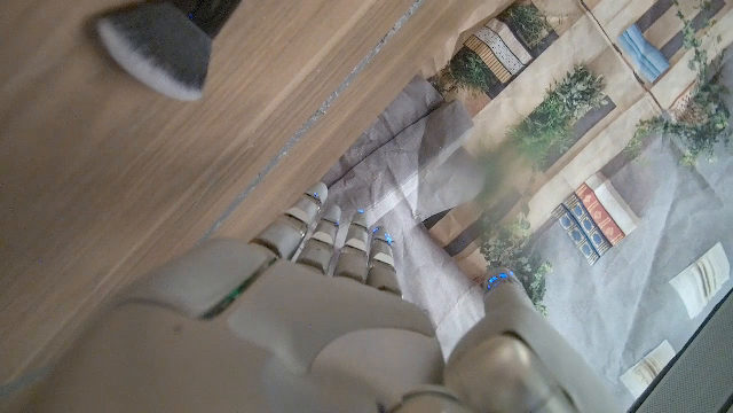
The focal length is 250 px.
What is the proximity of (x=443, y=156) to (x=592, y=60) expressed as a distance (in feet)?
1.261

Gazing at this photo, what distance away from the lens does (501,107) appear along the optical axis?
0.566m

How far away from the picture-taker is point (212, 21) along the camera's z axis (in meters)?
0.104

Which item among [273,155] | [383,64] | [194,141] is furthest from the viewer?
[383,64]

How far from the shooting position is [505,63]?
1.824 ft

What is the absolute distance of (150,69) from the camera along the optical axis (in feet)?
0.310

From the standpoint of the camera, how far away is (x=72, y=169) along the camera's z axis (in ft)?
0.384

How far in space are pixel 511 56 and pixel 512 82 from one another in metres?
0.049

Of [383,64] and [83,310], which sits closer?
[83,310]

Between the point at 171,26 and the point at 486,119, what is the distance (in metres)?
0.592

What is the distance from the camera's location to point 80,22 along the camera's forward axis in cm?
8.5

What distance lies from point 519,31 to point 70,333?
81.9cm

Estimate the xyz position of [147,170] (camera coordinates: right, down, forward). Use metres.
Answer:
(-0.134, -0.025, 0.152)

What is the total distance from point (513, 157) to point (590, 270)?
11.79 inches

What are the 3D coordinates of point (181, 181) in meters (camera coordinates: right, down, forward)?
(-0.138, -0.023, 0.185)

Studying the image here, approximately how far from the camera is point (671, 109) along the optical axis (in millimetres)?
570

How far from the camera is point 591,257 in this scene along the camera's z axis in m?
0.585

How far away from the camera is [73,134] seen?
10.7 centimetres

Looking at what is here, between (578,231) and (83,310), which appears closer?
(83,310)

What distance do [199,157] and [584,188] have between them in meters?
0.727

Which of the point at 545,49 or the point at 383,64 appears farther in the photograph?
the point at 545,49

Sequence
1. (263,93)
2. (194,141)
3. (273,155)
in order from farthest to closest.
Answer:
(273,155) → (263,93) → (194,141)

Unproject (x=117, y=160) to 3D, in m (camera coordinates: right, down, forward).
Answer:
(-0.131, -0.026, 0.132)
